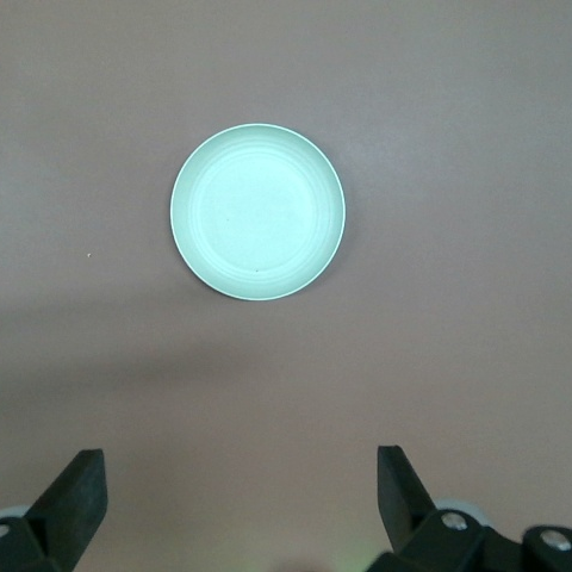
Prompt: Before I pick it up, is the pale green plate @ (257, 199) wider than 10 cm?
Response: Yes

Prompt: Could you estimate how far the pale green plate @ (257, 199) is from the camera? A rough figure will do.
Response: 61 cm

